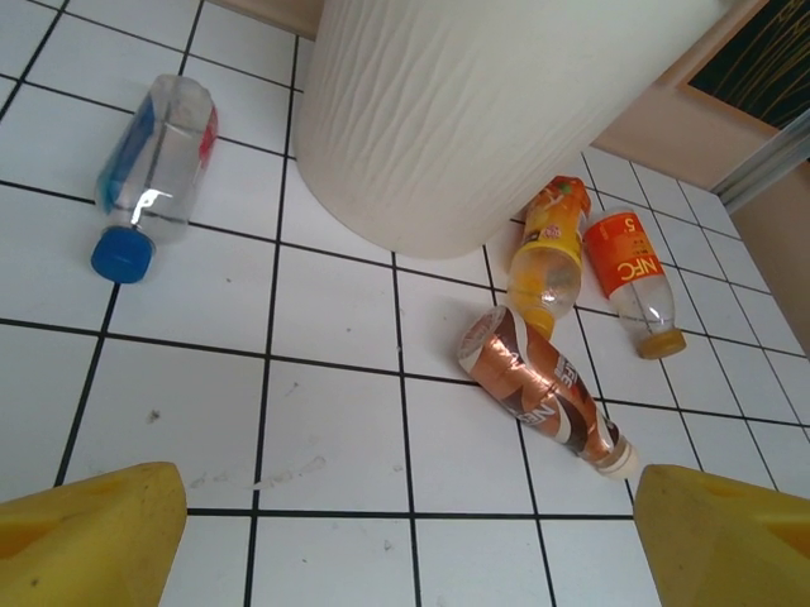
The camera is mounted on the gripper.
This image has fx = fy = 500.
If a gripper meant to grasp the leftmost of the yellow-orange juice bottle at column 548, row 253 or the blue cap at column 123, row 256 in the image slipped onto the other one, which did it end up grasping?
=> The yellow-orange juice bottle.
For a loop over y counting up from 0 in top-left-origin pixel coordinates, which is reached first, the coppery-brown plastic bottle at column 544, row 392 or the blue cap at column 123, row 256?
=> The blue cap.
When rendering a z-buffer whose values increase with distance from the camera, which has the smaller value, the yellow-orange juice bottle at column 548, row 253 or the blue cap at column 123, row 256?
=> The blue cap.
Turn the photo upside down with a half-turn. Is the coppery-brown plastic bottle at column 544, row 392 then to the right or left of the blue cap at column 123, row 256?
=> Left.
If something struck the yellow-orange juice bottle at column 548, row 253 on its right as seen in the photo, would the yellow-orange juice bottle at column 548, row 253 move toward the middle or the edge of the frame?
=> The middle.
